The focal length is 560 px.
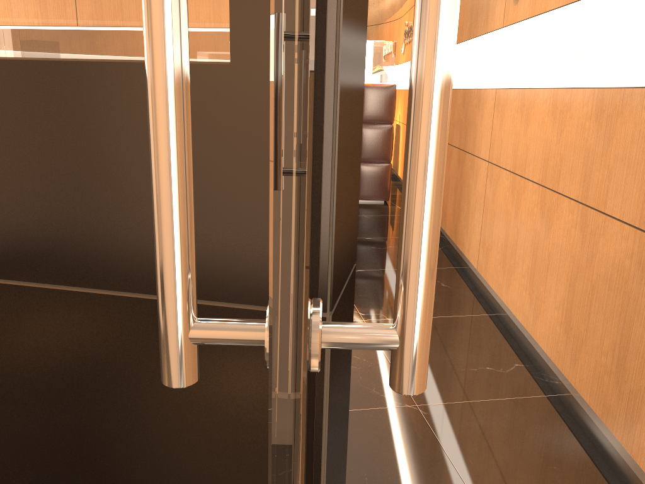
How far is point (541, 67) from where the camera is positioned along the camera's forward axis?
3.13 m

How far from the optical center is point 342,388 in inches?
59.3

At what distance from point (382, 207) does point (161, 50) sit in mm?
6808

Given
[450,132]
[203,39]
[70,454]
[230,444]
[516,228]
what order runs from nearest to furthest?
[203,39]
[230,444]
[70,454]
[516,228]
[450,132]

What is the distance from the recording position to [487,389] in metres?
2.76

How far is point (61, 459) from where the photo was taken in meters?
1.46

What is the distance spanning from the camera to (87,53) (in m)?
1.17

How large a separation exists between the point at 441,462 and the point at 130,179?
166cm

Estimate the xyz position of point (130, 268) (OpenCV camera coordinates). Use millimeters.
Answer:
(-441, 61, 1279)

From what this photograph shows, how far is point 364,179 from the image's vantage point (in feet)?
23.5

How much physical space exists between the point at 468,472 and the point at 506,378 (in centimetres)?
84

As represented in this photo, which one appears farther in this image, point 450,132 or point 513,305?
point 450,132

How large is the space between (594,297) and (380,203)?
490 centimetres

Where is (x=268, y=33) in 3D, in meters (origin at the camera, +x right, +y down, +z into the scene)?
(-0.10, -0.40, 1.09)

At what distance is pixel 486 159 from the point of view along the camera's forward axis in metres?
4.12

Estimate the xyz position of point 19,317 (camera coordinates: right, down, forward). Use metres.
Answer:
(-0.75, 0.19, 1.37)

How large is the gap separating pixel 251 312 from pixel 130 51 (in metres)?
0.61

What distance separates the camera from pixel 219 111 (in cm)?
114

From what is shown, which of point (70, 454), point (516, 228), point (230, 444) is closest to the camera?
point (230, 444)

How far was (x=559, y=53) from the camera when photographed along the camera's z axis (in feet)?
9.50

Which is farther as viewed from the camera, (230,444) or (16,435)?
(16,435)

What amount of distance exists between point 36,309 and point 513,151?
299 centimetres
